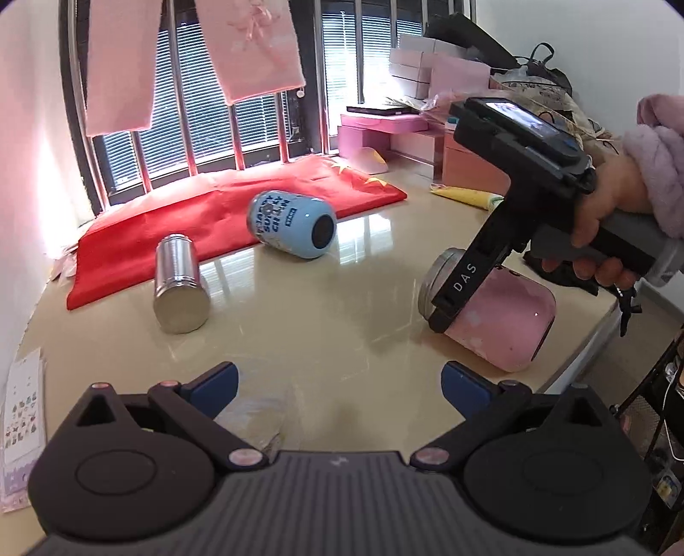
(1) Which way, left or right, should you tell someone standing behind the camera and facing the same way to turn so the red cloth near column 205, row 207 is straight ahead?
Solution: Left.
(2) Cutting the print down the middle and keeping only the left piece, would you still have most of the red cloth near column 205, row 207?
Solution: Yes.
